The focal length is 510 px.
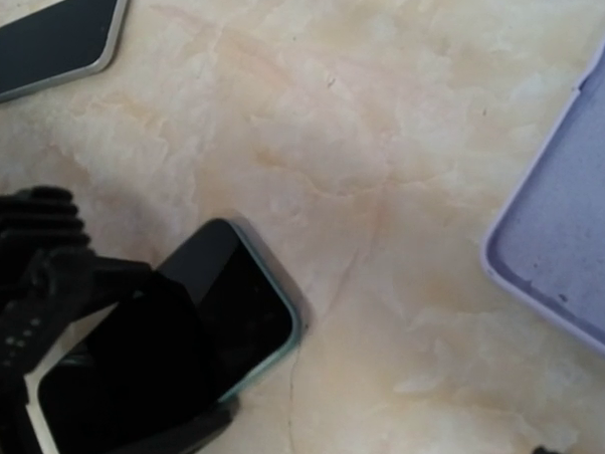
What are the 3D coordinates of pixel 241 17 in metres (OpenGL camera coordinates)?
(-0.034, 0.117, -0.273)

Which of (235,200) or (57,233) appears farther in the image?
(235,200)

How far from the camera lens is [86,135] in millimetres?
293

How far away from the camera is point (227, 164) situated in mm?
250

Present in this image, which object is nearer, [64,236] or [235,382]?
[64,236]

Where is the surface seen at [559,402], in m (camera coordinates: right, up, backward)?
(0.094, -0.064, -0.172)

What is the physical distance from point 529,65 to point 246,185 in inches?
5.50

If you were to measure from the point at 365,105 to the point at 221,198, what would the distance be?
0.08 m

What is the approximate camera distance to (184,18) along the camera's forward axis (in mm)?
289

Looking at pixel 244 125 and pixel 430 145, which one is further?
pixel 244 125

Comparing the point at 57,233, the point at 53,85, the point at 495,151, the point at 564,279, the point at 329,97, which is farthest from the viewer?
the point at 53,85

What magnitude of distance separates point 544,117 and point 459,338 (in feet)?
0.32

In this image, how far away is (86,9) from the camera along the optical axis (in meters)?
0.31

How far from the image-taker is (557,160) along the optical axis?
193 mm

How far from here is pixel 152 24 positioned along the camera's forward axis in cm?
29.8

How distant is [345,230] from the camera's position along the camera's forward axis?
0.22 m

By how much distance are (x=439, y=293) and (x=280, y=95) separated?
0.12 metres

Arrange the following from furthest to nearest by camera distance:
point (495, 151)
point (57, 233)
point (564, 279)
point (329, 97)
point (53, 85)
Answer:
point (53, 85)
point (329, 97)
point (495, 151)
point (564, 279)
point (57, 233)

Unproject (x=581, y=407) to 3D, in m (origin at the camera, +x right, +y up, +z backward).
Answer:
(0.102, -0.066, -0.168)

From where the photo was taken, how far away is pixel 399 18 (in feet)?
0.78

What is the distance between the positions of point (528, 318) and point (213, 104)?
7.21 inches

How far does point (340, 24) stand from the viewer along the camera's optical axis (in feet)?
0.81
